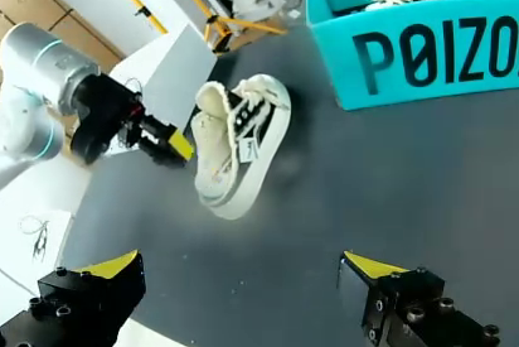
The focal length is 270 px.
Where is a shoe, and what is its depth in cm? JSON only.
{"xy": [239, 126], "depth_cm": 37.5}
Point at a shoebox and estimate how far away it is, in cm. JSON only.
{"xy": [406, 35], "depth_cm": 24.5}
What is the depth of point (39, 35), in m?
0.29
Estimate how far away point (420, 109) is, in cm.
31.4
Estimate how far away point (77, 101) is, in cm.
30.7
